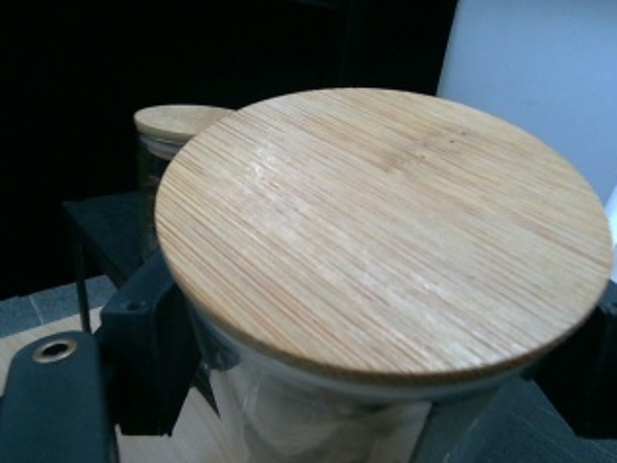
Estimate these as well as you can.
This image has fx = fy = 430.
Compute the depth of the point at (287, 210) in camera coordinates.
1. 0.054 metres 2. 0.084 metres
1. 0.054 metres
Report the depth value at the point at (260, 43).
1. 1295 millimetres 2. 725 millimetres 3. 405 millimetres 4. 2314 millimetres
1. 1295 millimetres
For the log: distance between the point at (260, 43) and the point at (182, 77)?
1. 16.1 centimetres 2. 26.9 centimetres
2. 26.9 centimetres
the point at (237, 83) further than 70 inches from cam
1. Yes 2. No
2. No
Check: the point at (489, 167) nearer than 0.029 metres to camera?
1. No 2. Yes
1. No
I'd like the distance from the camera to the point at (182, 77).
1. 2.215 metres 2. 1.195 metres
2. 1.195 metres
